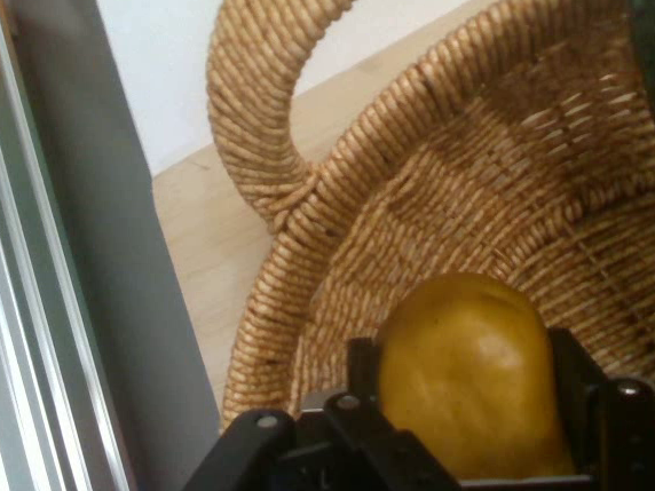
Relative to the camera, pixel x=208, y=325 is deeper than pixel x=365, y=227 by 8.0 cm.
The yellow fruit at pixel x=471, y=375 sits 16.2 cm from the camera.
Of pixel x=268, y=258 and pixel x=500, y=250, the one in front from the camera's view is pixel x=268, y=258.
Pixel x=542, y=385 appears at a camera distance of 16.1 cm.
